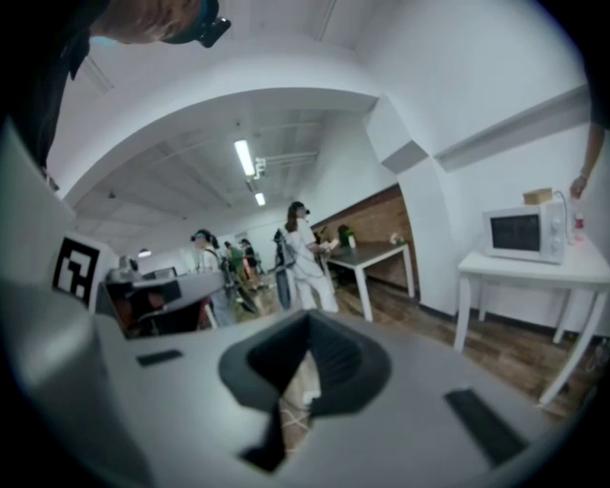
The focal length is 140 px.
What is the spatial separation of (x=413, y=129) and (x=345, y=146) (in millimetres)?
1260

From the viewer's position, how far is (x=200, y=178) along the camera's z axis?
2969 mm

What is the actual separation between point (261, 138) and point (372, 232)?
8.721 feet

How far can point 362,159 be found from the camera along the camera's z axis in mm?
1672

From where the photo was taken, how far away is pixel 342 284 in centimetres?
276.2

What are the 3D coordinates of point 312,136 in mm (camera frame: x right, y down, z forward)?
(67, -2207, 2666)

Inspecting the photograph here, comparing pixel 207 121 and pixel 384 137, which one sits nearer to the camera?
pixel 207 121

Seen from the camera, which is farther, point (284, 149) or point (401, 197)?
point (284, 149)

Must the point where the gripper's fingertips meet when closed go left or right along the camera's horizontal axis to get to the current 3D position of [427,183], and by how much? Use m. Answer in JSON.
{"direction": "right", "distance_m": 0.982}

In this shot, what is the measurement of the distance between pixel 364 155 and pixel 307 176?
2.425 metres

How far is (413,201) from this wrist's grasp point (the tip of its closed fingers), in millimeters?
1464

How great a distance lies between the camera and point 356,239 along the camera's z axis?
263.8 cm

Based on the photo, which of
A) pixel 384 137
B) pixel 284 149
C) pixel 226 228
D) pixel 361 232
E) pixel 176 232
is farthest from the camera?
pixel 226 228

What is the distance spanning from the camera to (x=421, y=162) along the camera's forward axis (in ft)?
3.000

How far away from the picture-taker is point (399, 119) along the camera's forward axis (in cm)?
80.2

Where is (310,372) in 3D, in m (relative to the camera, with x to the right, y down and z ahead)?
(0.011, 1.150, 0.983)

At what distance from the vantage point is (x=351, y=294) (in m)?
2.265

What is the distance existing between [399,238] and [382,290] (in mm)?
923

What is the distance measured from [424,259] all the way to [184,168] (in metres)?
4.318

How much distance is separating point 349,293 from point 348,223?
1322mm

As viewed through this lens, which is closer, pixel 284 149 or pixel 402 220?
pixel 402 220

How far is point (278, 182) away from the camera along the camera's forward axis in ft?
14.997

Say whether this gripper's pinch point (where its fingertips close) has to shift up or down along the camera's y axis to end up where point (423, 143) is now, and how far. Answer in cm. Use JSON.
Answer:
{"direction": "up", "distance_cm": 80.5}

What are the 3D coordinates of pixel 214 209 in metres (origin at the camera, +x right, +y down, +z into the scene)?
(-3.947, -1.300, 5.311)

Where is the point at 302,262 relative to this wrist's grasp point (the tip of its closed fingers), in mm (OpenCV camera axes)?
(-64, 199, 1483)

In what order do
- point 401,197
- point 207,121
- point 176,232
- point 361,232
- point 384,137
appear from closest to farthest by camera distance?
point 207,121 → point 384,137 → point 401,197 → point 361,232 → point 176,232

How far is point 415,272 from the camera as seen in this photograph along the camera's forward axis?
1500 millimetres
